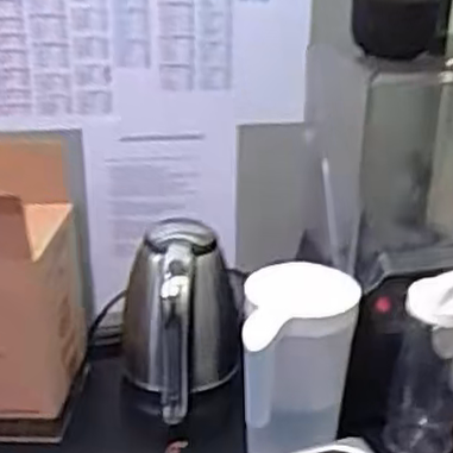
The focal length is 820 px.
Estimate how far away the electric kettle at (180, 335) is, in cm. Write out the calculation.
Opposite edges: (179, 218), (179, 425)
Actual size ~ 25.4 cm
Size in the image = 425 - 218 = 207 px
Distance from the camera = focal length * actual size / size in the image = 820 * 25.4 / 207 = 100.6 cm
